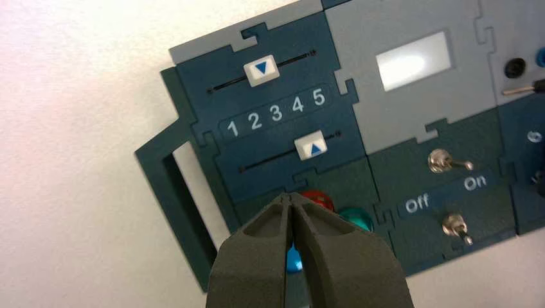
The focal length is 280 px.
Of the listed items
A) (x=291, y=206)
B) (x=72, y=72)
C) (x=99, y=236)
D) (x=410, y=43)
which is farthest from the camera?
(x=99, y=236)

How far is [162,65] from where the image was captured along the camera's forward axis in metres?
0.25

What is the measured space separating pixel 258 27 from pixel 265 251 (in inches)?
5.57

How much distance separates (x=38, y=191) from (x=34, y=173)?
0.060 ft

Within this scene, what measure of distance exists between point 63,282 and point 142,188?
0.449 feet

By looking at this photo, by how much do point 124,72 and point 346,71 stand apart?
0.644 ft

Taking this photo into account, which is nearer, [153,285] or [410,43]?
[410,43]

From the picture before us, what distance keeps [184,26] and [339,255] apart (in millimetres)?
243

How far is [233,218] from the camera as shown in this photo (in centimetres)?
19.6

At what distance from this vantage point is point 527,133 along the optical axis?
0.660 feet

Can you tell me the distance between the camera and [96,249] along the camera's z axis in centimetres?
28.5

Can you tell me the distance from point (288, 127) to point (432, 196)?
0.396 ft

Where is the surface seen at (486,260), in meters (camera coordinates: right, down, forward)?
(0.255, 0.125, 0.327)

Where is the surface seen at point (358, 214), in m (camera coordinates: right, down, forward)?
(0.063, 0.042, 0.200)

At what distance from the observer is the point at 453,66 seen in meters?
0.19

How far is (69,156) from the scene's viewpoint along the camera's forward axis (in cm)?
26.3

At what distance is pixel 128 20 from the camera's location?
24.3cm

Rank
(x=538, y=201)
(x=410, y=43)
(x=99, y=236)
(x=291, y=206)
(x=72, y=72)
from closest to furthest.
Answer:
(x=291, y=206), (x=410, y=43), (x=538, y=201), (x=72, y=72), (x=99, y=236)

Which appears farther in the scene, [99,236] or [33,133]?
[99,236]

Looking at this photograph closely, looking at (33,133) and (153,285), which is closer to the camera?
(33,133)

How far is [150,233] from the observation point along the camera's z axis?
0.939 ft

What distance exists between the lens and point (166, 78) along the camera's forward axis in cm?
17.4

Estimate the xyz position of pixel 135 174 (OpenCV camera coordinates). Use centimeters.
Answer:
(-13.3, 1.8, 27.2)
